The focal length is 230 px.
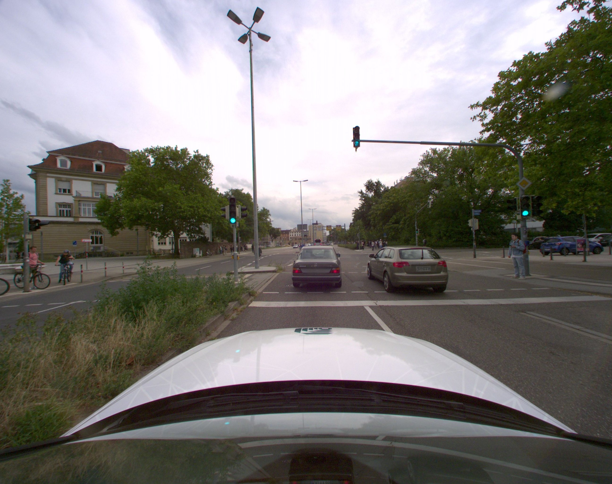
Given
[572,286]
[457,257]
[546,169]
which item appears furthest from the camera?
[457,257]

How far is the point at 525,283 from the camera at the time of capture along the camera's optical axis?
8.01m

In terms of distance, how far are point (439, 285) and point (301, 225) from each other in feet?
113

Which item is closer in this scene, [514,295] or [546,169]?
[514,295]

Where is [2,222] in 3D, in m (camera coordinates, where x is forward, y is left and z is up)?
(24.76, 33.30, 1.92)

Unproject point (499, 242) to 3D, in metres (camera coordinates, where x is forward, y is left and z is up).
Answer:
(32.21, -26.66, -0.22)

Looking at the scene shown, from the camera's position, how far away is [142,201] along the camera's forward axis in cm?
2673

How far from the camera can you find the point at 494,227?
32.2 metres

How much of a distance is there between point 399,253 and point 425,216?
33931 millimetres

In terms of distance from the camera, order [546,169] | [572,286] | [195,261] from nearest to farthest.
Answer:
[572,286] → [546,169] → [195,261]

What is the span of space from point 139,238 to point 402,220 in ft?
159

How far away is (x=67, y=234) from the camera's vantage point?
121 feet

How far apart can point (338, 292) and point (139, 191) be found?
113ft

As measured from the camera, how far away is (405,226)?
4162cm

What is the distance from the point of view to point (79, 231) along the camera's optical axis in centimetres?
3770

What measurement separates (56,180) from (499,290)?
59237 millimetres

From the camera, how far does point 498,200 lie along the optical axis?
3250 cm

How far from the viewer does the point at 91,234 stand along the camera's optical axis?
42817mm

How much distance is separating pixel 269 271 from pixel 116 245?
140ft

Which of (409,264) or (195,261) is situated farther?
(195,261)

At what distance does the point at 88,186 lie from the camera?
40969mm

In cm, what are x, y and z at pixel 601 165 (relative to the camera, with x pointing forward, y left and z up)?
(1180, -1502, 384)
